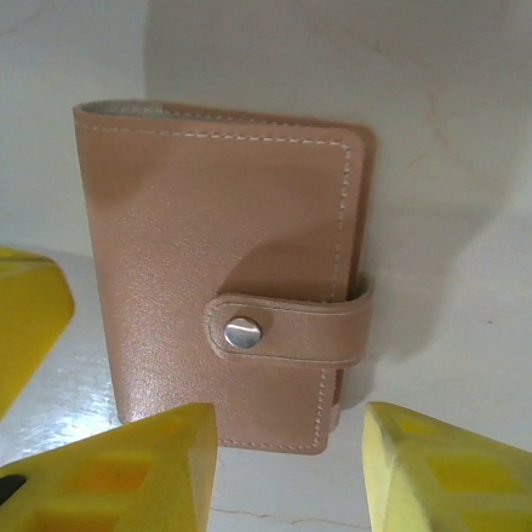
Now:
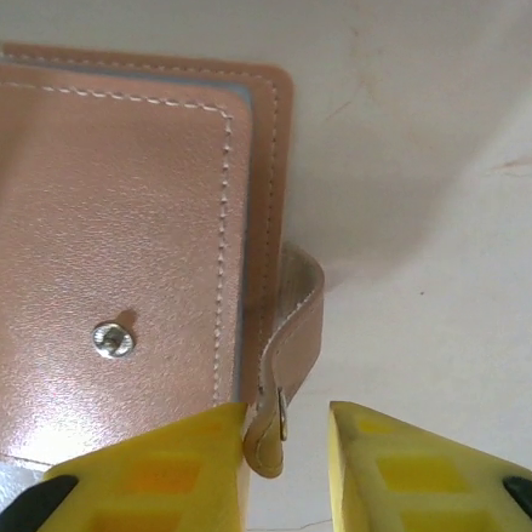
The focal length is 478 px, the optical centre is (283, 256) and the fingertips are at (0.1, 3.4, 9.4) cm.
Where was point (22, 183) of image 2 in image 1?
[173, 207]
